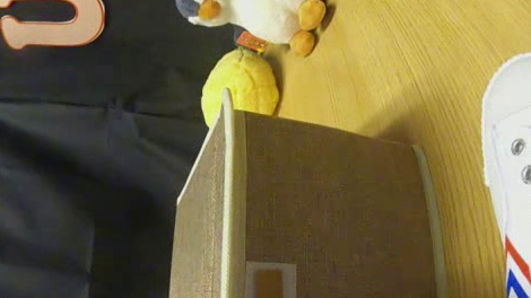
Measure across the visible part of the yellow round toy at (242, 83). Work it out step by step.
Physical size: about 12.3 cm
Edges: (202, 91), (276, 77)
Size in pixels = sqrt((276 - 202)^2 + (91 - 77)^2) = 75 px
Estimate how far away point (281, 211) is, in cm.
20.4
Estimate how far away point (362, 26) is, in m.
0.37
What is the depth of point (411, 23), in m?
0.28
